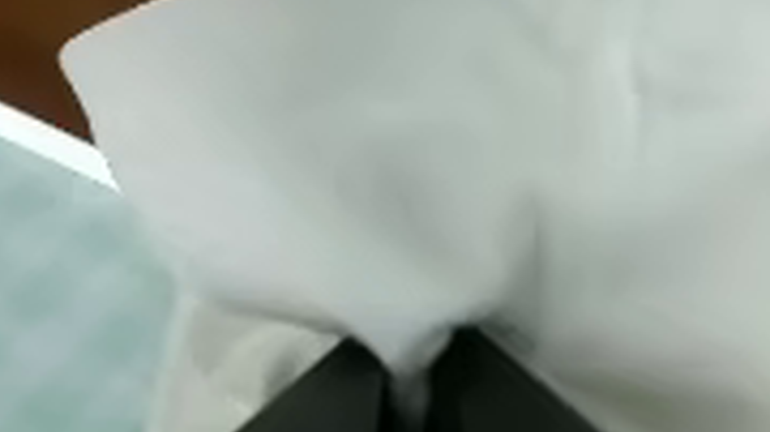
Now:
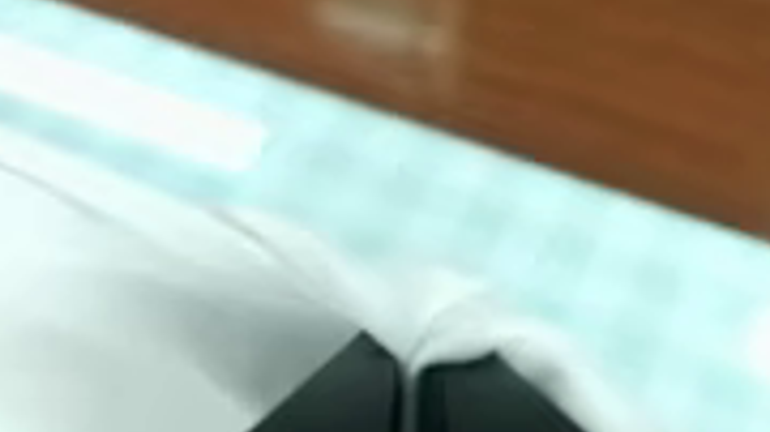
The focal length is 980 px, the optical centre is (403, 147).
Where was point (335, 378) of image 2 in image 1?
on the gripper
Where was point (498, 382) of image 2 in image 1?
on the gripper
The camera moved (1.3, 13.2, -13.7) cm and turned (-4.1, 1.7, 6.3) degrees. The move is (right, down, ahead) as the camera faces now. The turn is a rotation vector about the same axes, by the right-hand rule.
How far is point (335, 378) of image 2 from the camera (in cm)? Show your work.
In image 1: it moves with the camera, so can't triangulate
Depth ≈ 15.5 cm
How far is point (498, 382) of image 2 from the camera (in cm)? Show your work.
In image 1: it moves with the camera, so can't triangulate
Depth ≈ 15.8 cm
